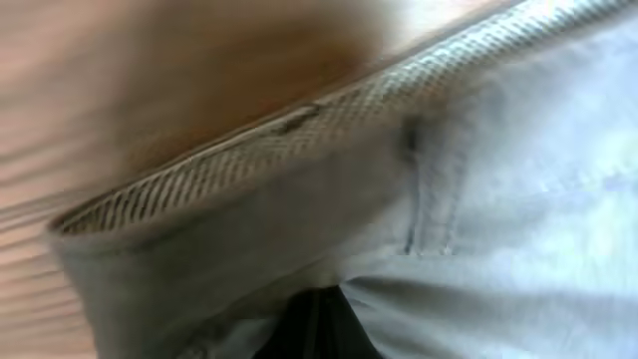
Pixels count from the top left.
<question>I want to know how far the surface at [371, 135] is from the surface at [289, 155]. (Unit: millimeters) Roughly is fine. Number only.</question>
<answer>22</answer>
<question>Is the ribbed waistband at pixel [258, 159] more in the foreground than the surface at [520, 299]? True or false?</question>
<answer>true</answer>
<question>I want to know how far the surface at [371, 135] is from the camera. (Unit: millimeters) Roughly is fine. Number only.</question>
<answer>83</answer>
